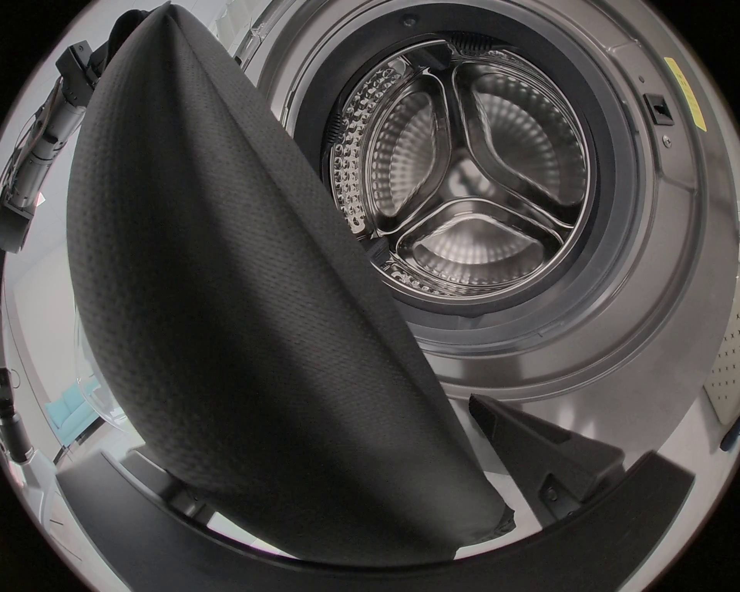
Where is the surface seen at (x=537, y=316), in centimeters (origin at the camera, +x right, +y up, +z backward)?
(12.9, -1.6, -12.7)

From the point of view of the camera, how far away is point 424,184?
393mm

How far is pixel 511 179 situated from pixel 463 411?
15.46 inches

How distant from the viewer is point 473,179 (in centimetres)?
33.3

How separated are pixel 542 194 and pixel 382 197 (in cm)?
34.8

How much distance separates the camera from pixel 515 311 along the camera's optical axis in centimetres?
15.6

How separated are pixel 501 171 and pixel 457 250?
187 mm

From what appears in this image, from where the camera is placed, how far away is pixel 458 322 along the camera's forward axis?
0.656 feet

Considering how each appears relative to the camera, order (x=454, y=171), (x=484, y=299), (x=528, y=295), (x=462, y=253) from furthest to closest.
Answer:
(x=462, y=253) > (x=454, y=171) > (x=484, y=299) > (x=528, y=295)

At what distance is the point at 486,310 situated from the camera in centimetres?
20.1

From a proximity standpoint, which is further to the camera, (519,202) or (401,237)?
(401,237)

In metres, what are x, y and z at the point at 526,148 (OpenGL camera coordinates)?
(0.278, 0.262, -0.249)

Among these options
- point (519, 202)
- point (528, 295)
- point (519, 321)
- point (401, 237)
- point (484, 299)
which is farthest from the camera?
point (401, 237)

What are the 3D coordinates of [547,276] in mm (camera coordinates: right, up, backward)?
(168, 18, -152)

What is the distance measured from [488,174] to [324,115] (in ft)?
1.004

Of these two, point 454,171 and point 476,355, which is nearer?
point 476,355

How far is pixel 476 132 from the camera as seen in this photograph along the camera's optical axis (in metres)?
0.282

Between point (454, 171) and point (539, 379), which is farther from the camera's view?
point (454, 171)

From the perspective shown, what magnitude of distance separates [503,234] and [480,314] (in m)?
0.253

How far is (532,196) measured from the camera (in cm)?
28.4

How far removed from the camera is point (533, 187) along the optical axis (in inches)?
10.83

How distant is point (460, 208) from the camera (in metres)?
0.381

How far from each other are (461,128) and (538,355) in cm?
40.4
